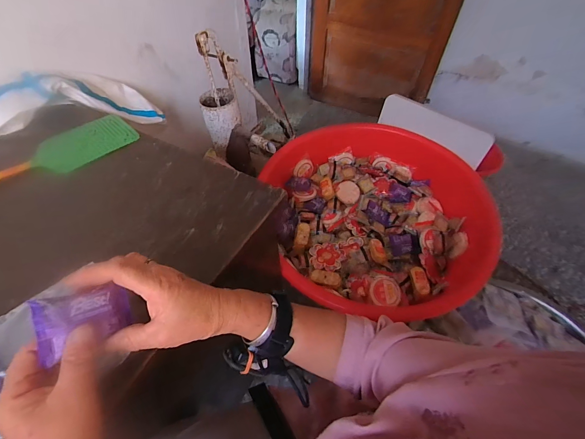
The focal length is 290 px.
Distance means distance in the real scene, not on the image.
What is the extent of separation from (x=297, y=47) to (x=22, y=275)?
1.889 metres

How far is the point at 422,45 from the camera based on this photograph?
55.44 inches

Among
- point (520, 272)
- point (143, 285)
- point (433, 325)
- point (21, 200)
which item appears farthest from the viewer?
point (520, 272)

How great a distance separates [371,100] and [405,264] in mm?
1316

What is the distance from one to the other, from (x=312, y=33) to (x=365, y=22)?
31.0cm

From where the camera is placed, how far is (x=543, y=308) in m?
0.892

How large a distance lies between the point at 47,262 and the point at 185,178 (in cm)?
23.1

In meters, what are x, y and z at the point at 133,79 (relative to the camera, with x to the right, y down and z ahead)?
(-0.456, -0.400, 0.843)

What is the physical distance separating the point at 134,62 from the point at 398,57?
1.290 m

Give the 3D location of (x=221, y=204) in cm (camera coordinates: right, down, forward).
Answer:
(-11.5, -2.5, 47.3)

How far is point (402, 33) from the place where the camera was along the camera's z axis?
56.98 inches

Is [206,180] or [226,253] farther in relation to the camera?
[206,180]

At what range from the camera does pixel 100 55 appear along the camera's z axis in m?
0.775

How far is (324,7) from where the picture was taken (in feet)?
5.134

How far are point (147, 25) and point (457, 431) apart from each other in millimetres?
1077

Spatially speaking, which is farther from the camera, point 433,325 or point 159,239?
point 433,325

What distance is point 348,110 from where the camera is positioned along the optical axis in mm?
1980

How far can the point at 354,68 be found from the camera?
172.6 centimetres

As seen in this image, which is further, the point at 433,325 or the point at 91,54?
the point at 433,325

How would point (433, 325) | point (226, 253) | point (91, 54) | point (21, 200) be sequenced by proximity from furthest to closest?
point (433, 325), point (91, 54), point (21, 200), point (226, 253)

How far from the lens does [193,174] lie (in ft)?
1.695

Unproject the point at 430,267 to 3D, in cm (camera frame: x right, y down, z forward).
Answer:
(35.3, 12.4, 75.3)

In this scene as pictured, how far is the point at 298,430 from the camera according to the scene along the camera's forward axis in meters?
0.423
